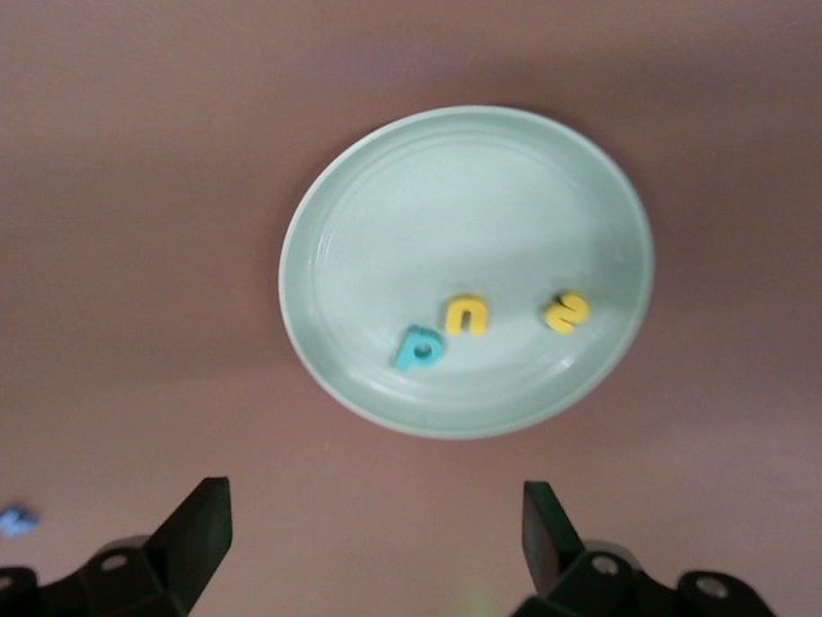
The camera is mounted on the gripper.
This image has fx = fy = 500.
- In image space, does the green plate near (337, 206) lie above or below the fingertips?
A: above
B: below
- A
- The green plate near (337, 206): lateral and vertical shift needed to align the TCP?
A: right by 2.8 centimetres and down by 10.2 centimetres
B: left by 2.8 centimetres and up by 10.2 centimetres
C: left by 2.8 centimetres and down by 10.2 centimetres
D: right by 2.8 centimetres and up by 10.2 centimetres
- B
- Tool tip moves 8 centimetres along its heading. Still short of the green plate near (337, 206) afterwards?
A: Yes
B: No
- A
